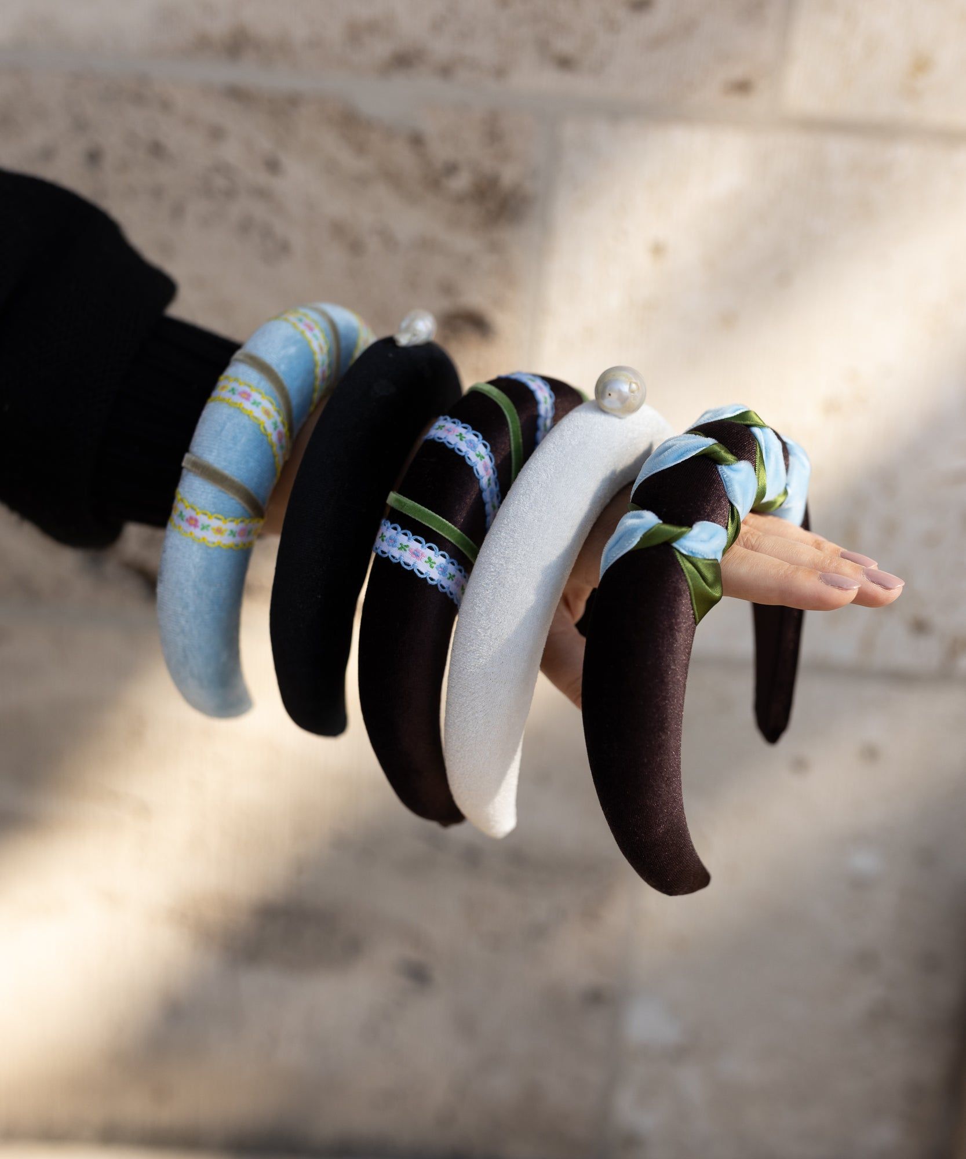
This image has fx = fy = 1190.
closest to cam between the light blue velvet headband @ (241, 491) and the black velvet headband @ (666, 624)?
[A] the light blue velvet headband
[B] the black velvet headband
B
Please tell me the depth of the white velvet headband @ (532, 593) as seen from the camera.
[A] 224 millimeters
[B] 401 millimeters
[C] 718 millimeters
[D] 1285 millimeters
B
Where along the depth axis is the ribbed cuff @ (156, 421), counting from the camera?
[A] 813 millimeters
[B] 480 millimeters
B
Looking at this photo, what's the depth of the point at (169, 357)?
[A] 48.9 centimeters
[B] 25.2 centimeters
A
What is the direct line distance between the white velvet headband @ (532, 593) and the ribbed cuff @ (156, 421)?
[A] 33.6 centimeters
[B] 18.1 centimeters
B
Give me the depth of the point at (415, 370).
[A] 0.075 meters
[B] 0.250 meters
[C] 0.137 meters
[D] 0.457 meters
D
